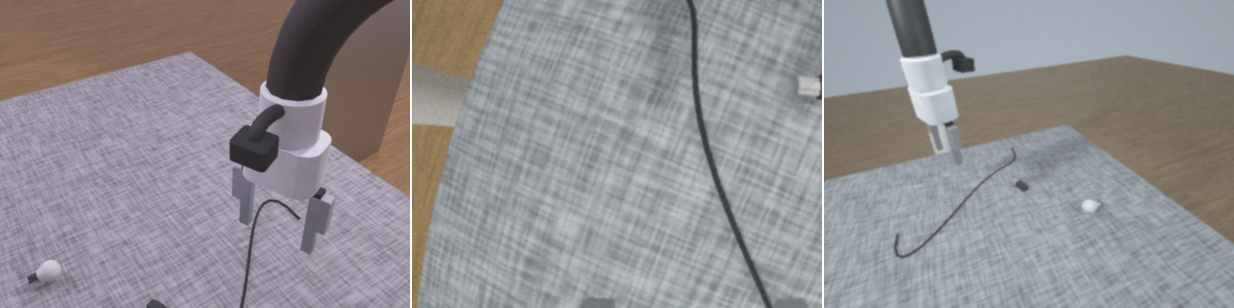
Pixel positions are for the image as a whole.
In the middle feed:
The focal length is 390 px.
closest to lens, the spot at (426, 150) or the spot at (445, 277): spot at (445, 277)
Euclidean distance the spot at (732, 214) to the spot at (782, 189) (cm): 3.9
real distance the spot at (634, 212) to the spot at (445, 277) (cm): 18.3
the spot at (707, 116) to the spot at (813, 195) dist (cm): 9.2
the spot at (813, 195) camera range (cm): 23.9
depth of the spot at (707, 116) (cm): 25.5
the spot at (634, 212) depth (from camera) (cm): 26.7
